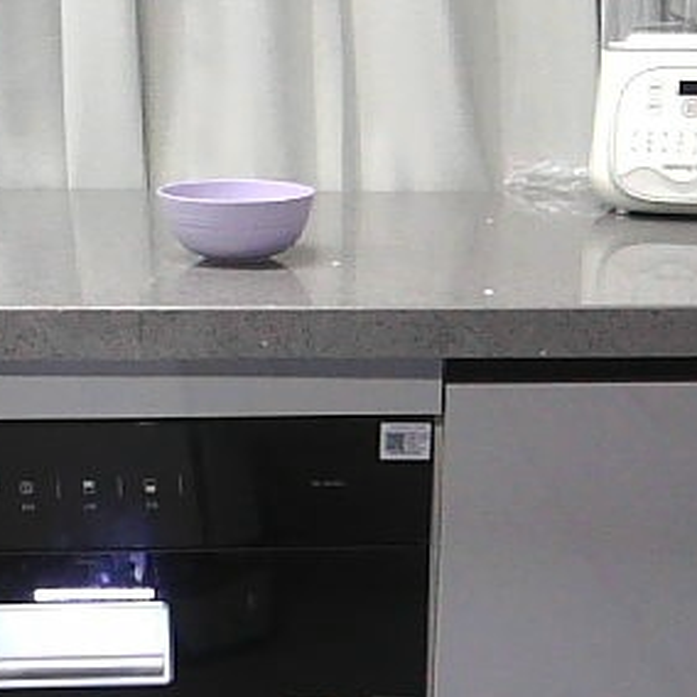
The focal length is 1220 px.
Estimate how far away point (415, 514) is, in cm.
96.2
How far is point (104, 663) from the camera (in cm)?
101.2
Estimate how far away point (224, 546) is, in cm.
98.0
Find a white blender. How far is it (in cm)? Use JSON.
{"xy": [695, 94], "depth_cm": 121.7}
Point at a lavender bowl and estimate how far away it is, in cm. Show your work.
Pixel: (239, 219)
Opposite edges: (170, 220), (305, 220)
Apparent span = 305 - 170 = 135 px
Physical span ≈ 11.2 cm
Distance = focal length × physical span / apparent span = 1220 × 11.2 / 135 = 101.2 cm
